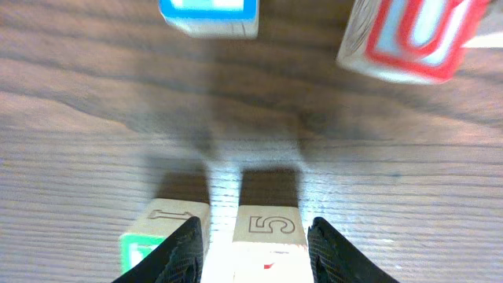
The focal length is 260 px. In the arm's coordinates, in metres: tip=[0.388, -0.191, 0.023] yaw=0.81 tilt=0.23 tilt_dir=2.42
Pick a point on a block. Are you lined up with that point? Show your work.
Block: pixel (269, 244)
Where the gripper would land: (251, 221)
Offset right in the image ≈ 0.007 m
Offset up in the image ≈ -0.004 m
Image right, in the arm's axes = (cos(yaw), sin(yaw)) = (cos(0.81), sin(0.81)) = (0.689, 0.724)
Image up, in the arm's axes = (-sin(yaw), cos(yaw)) = (-0.724, 0.689)
Move = offset right · image right + offset up · image up = 0.007 · (0.689, 0.724) + (-0.004) · (-0.724, 0.689) = (0.008, 0.002) m
Target = tip + move = (0.388, -0.191) + (0.008, 0.002) = (0.396, -0.189) m
Length of the move = √(0.008² + 0.002²) = 0.008 m
Lined up (within 0.02 m)? 0.008 < 0.02, so yes
